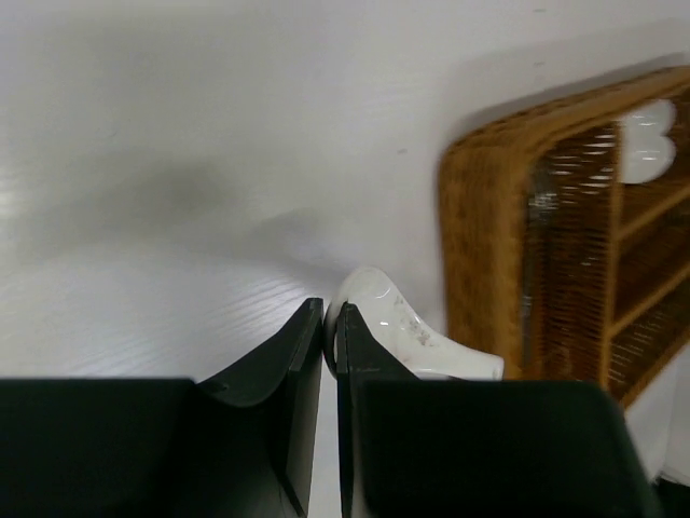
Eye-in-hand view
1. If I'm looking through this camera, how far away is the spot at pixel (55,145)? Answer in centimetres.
15.2 centimetres
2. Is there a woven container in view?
Yes, there's a brown woven one on the right side.
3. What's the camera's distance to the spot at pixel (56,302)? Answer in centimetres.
16.3 centimetres
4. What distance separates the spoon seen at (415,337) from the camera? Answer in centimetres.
18.1 centimetres
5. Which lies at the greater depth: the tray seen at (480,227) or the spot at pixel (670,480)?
the spot at pixel (670,480)
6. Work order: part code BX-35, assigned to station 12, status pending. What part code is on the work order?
The part code is BX-35.
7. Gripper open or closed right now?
It's nearly closed, with the fingers pinched around a white object.
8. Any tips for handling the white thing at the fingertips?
Keep a firm but gentle grip, since its surface looks smooth and glossy and could slip.
